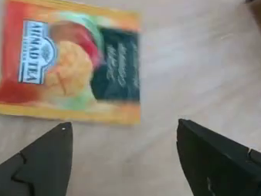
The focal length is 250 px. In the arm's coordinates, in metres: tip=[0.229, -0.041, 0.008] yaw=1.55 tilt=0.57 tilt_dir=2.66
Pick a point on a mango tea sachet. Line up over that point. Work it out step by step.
Mango tea sachet: pixel (68, 58)
Spot straight below the gripper: (108, 126)
Offset right in the image ≈ -0.022 m
Offset up in the image ≈ 0.034 m
Image right, in the arm's axes = (cos(yaw), sin(yaw)) = (cos(1.55), sin(1.55)) = (0.021, 1.000)
Image up, in the arm's axes = (-sin(yaw), cos(yaw)) = (-1.000, 0.021)
Move = offset right × image right + offset up × image up = -0.022 × (0.021, 1.000) + 0.034 × (-1.000, 0.021) = (-0.034, -0.021) m
Goal = tip + move = (0.229, -0.041) + (-0.034, -0.021) = (0.195, -0.062) m
Distance to move = √((-0.034)² + (-0.021)²) = 0.040 m
Lined up before moving (within 0.02 m)? 0.040 ≥ 0.02, so no
